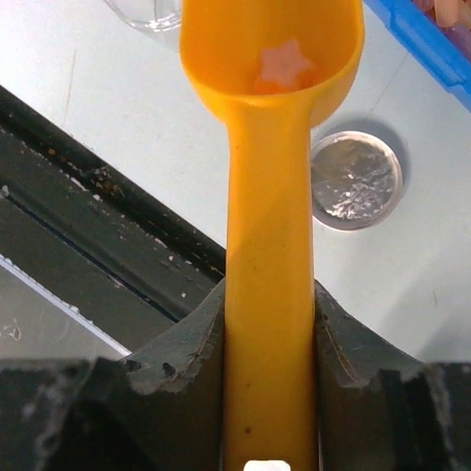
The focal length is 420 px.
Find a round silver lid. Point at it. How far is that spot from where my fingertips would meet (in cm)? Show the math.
Where the fingertips would meet: at (269, 287), depth ≈ 14.9 cm
Round silver lid: at (356, 181), depth ≈ 37.2 cm
Forward = object depth - fingertip depth = 37.2 - 14.9 = 22.3 cm
Right of the fingertips ≈ 7.6 cm
Down from the fingertips ≈ -6.6 cm
Total distance = sqrt(forward^2 + right^2 + down^2) = sqrt(22.3^2 + 7.6^2 + (-6.6)^2) = 24.5 cm
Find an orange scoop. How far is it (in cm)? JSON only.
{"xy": [272, 147], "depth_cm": 11.3}
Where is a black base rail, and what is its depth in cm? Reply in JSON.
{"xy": [78, 235], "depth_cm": 42.7}
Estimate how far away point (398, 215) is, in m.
0.373
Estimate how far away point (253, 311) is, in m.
0.101
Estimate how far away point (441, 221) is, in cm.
36.8
